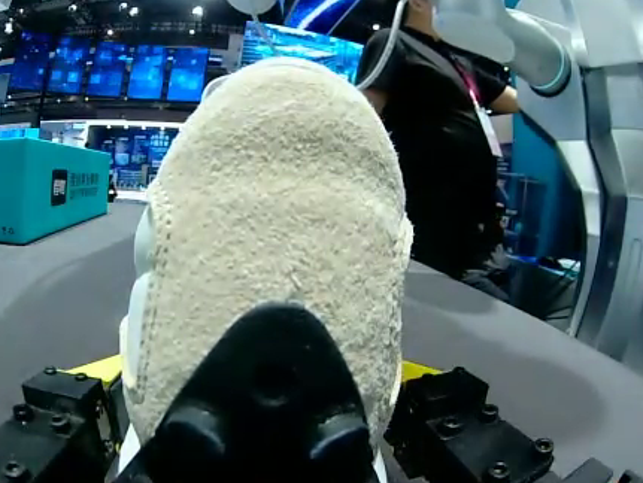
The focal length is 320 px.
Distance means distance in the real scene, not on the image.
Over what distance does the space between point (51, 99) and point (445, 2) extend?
643.4 centimetres

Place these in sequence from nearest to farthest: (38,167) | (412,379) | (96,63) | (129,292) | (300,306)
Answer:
(300,306)
(412,379)
(129,292)
(38,167)
(96,63)

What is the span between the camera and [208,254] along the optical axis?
0.205ft

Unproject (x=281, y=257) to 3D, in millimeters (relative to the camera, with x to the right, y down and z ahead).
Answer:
(-8, 3, 64)

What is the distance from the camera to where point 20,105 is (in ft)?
11.291

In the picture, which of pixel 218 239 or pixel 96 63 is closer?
pixel 218 239

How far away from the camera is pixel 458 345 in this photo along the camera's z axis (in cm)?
22.2

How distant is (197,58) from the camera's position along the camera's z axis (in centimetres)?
457.2

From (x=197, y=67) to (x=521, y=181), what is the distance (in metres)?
5.147

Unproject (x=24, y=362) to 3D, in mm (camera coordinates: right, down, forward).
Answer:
(-147, 64, 97)

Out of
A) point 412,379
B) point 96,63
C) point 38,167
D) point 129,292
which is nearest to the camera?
point 412,379

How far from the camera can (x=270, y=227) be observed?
0.215 feet

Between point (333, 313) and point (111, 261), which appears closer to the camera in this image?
point (333, 313)

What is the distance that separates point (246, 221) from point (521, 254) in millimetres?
2298

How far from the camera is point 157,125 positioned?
15.087 feet

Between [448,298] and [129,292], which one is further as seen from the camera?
[448,298]

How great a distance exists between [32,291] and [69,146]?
314 mm

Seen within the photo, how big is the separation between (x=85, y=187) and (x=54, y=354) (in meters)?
0.470

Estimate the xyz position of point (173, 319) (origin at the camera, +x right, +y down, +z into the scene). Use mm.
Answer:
(-30, 17, 59)

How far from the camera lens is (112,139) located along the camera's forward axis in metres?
4.362

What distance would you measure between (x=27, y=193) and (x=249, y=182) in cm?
39.5

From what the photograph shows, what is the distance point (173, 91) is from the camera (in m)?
4.535

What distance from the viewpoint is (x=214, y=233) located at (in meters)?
0.063
